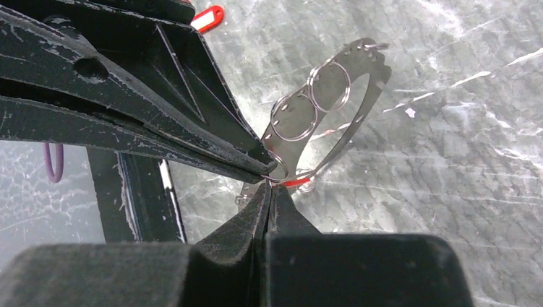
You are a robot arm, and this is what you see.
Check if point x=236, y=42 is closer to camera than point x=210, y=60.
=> no
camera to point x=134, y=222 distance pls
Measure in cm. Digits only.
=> 37.2
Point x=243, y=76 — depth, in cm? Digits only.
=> 32.1
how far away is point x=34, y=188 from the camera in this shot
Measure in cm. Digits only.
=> 46.2
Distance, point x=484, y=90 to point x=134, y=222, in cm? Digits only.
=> 37.3
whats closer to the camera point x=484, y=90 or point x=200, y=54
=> point x=200, y=54
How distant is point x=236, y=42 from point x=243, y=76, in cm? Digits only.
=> 3.7
